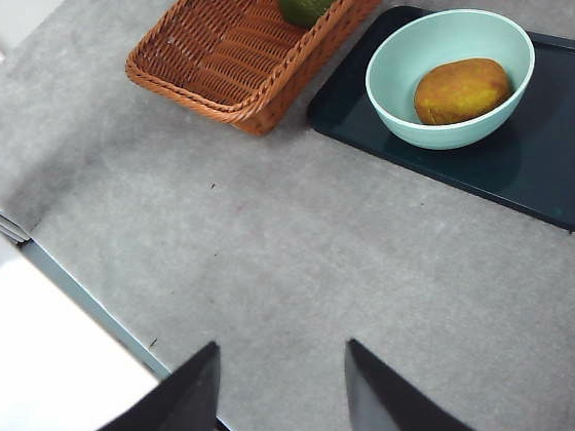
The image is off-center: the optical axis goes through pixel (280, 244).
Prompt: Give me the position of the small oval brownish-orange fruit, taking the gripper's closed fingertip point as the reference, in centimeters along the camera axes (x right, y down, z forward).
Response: (13.3, -14.5, 22.7)

